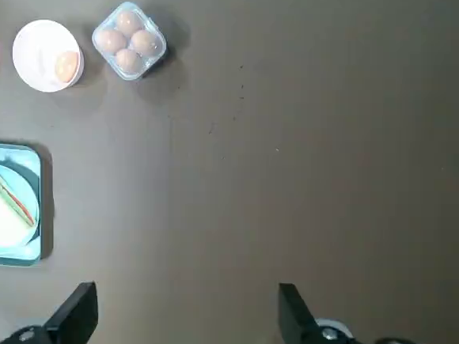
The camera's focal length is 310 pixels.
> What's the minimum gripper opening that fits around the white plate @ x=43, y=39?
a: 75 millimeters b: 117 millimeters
b
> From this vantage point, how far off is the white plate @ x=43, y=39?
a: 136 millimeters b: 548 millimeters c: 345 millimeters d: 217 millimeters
b
